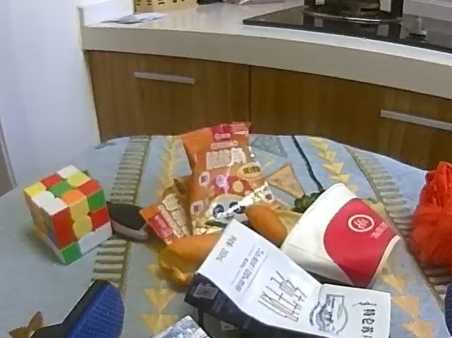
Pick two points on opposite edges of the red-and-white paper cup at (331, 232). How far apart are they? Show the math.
Real size: about 7.4 cm
Edges: (305, 212), (381, 269)
Size in the image = sqrt((381 - 305)^2 + (269 - 212)^2) = 95 px
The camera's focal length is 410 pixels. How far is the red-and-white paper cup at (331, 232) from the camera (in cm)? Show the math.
Distance = focal length * real size / size in the image = 410 * 7.4 / 95 = 31.9 cm
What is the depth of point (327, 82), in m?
0.64
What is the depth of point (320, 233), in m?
0.31
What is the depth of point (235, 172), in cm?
37.7
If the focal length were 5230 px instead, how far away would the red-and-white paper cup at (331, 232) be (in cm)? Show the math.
Distance = focal length * real size / size in the image = 5230 * 7.4 / 95 = 407.4 cm
